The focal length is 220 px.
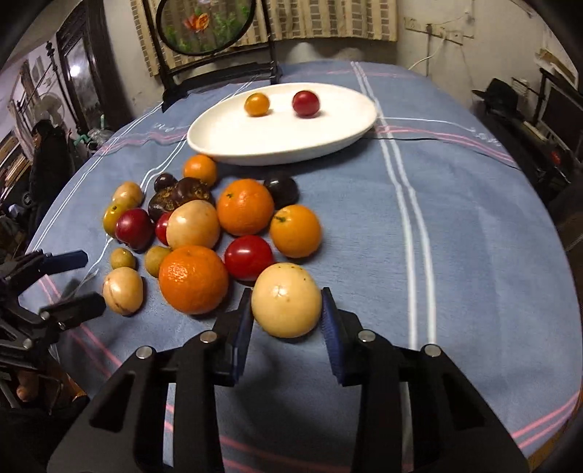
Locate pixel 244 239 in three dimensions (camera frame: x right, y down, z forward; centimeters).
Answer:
(-2.7, 0.1, 13.7)

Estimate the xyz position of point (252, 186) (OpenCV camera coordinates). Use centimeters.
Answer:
(-2.7, -3.7, 15.9)

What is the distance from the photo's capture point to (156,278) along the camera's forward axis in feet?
0.53

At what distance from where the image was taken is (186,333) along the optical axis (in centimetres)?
12.8

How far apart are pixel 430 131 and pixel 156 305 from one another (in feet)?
1.19

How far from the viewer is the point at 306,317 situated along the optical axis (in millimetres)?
102

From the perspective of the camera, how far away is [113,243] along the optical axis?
0.19 m

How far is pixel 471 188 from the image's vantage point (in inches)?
6.66

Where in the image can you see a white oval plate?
(225, 146)

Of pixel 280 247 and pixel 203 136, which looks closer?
pixel 280 247

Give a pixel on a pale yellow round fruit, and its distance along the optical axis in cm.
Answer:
[287,304], 10.1 cm

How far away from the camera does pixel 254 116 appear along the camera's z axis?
314mm

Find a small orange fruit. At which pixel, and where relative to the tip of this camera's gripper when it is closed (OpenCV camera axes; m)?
(257, 104), offset (-0.049, -0.239, 0.165)

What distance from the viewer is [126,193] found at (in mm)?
208

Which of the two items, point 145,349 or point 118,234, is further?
point 118,234

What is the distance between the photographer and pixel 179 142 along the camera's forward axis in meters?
0.32

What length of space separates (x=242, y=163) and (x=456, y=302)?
0.22 metres

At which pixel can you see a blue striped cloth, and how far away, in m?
[454, 236], 0.141 m

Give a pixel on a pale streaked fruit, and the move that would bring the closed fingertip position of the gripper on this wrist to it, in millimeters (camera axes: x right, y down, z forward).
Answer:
(122, 289), offset (-125, 2, 1)

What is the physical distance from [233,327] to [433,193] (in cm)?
19.5

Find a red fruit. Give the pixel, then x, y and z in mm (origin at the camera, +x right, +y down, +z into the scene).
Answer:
[305,104], at (23, -182, 266)

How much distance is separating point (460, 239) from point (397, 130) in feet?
0.58

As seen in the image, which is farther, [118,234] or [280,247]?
[118,234]
